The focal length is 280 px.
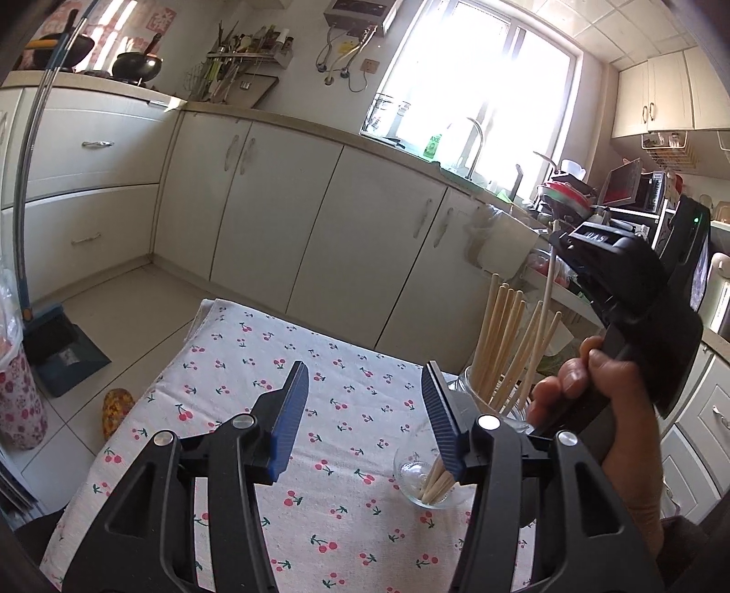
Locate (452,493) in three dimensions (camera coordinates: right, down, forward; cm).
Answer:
(8.4, 18.4, 20.6)

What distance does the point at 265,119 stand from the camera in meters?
0.822

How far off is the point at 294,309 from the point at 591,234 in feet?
3.354

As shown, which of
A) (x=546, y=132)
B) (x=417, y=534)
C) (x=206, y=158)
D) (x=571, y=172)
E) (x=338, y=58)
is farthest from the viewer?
(x=546, y=132)

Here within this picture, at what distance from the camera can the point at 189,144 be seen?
865 millimetres

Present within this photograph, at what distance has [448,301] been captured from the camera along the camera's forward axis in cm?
97.6

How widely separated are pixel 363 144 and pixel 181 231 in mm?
823

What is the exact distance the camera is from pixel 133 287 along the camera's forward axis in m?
0.881

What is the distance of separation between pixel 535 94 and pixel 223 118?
68.31 inches

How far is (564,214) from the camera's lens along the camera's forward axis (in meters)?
1.010

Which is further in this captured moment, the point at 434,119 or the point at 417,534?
the point at 434,119

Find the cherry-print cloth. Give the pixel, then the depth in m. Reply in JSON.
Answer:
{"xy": [256, 365], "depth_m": 0.276}

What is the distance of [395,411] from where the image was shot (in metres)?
0.298

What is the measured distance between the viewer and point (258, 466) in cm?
6.1

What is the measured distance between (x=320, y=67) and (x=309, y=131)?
0.771m

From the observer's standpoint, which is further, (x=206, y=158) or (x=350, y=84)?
(x=350, y=84)

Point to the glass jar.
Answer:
(415,473)

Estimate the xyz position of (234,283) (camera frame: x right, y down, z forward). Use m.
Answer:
(-0.520, -0.052, 1.061)

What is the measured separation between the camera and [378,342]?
107.8 centimetres
